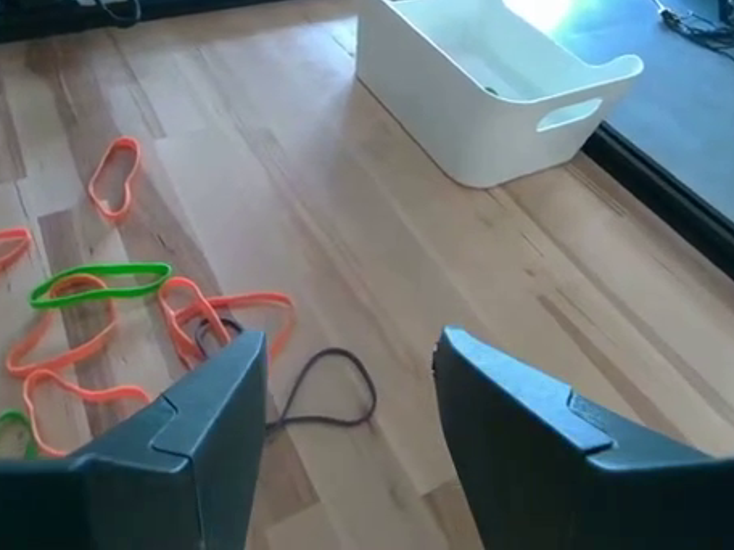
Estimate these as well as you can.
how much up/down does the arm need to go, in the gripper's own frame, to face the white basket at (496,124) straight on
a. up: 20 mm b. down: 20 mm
a.
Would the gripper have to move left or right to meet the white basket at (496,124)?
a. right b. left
a.
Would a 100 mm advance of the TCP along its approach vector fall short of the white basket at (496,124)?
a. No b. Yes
b.
